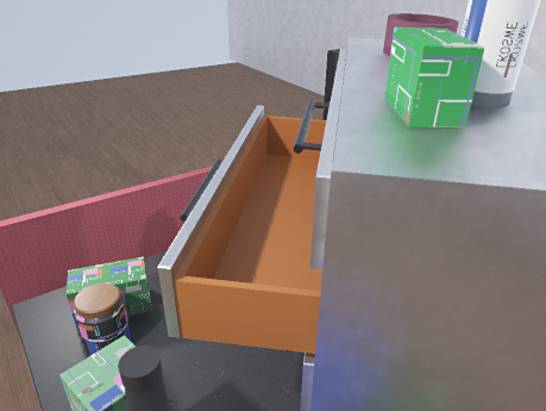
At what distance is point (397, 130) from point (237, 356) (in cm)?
48.6

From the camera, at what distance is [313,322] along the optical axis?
0.422 meters

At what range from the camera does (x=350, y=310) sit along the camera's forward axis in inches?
14.94

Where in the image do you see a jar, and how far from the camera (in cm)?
(100, 316), 67.6 cm

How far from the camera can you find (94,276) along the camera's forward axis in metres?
0.774

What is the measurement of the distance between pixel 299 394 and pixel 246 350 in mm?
116

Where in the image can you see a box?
[432,76]

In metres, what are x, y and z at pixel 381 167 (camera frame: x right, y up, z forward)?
(0.079, 0.028, 0.321)

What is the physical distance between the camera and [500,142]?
1.199 feet

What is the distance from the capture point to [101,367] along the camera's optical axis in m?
0.475

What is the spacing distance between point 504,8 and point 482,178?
0.193 metres

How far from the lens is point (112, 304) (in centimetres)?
68.3

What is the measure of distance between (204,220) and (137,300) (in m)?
0.357

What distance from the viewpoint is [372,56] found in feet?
2.027

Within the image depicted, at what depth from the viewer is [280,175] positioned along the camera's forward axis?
0.762 m

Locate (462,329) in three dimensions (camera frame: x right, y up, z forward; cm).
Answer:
(16.1, -10.5, 37.0)
